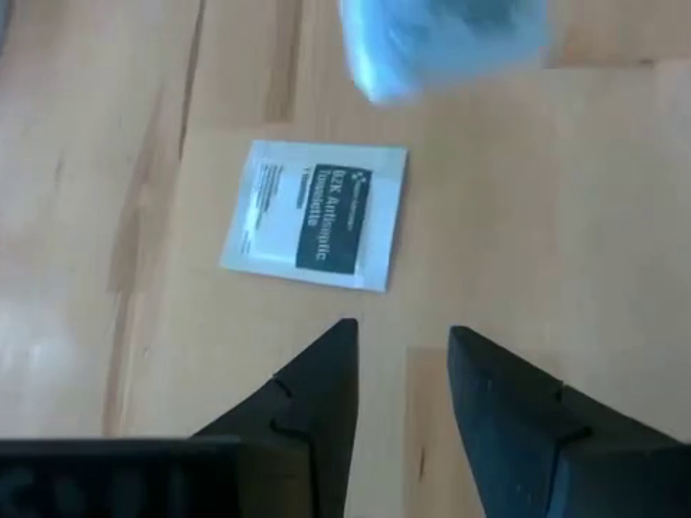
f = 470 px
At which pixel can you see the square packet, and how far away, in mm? column 315, row 216, 158 mm
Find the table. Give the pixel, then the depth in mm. column 585, row 216, 137 mm
